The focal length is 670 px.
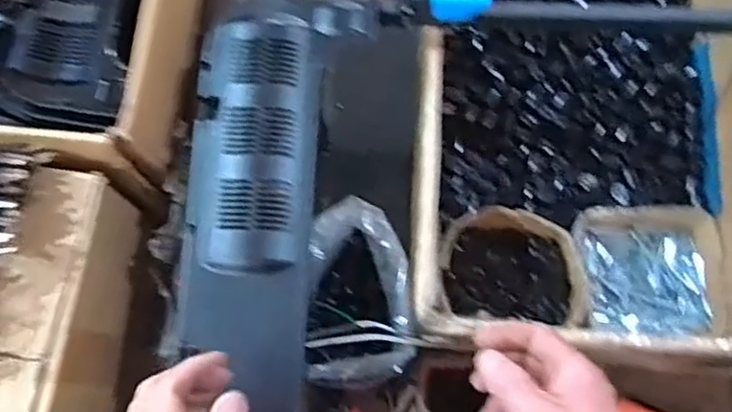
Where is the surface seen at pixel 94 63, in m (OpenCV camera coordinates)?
(-0.289, -0.151, 0.717)

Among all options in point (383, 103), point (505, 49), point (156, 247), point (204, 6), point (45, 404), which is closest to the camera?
point (45, 404)

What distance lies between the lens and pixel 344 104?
3.188ft

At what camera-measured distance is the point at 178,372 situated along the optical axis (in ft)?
1.544

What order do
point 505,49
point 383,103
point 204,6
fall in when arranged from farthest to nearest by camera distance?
point 383,103 > point 505,49 > point 204,6

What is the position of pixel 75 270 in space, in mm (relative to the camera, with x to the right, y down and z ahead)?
(-258, 57, 599)

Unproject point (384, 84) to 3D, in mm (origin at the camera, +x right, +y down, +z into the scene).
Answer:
(27, -175, 974)

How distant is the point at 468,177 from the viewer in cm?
84.3

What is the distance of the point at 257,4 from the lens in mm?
698

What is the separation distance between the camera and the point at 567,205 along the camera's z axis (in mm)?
788

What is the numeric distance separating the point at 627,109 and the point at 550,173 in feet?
0.402

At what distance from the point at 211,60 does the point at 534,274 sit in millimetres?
434

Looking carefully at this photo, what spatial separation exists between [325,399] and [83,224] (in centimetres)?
36.6

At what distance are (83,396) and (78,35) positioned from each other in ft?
1.224

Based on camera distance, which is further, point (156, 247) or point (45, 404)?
point (156, 247)

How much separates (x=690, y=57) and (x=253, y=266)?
0.599 m

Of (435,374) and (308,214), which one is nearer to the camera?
(308,214)

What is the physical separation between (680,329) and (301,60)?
0.511 metres

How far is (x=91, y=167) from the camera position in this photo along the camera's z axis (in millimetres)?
611

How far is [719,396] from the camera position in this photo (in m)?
0.815

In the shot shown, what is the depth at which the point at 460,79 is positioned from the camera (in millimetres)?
858

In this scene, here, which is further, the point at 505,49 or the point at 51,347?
the point at 505,49

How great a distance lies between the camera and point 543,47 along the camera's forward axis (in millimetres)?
872
